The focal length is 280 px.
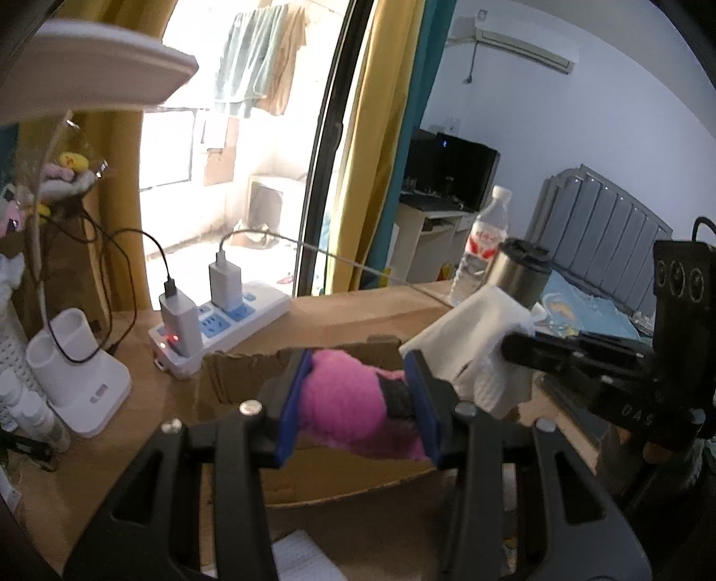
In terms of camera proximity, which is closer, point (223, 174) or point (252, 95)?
point (252, 95)

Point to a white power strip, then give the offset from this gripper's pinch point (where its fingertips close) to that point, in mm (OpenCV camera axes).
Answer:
[223,321], offset (-154, 3, 162)

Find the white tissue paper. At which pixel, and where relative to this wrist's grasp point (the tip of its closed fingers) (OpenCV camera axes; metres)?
[475,344], offset (0.072, -0.001, 0.023)

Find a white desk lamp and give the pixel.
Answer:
(75, 385)

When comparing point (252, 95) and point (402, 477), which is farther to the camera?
point (252, 95)

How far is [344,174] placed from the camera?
881 millimetres

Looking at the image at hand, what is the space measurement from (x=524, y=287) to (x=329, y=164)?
38.78 inches

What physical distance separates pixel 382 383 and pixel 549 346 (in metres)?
0.10

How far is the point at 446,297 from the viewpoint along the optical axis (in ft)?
1.64

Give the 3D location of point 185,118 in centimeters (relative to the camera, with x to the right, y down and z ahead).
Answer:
(-117.9, -117.7, 134.6)

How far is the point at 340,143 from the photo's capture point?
1.02 meters

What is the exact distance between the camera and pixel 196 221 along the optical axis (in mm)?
1836

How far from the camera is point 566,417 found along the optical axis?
271 mm

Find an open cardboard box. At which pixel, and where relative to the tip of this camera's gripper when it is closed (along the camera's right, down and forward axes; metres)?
(242, 371), offset (-0.096, 0.035, 0.082)

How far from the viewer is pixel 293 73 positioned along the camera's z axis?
1087 millimetres

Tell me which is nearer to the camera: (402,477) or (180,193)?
(402,477)

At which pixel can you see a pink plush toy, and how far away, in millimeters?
[345,411], 91 millimeters

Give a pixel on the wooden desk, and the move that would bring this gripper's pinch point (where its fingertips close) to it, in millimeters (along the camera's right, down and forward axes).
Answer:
(348, 313), offset (-11, 1, 275)

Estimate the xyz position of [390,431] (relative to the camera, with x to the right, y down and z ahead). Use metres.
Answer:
(0.013, 0.054, 0.093)

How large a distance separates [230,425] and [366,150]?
2.938 feet

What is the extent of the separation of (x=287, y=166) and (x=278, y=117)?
0.34 metres

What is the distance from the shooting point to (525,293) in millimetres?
309

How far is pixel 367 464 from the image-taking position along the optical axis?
8.16 inches
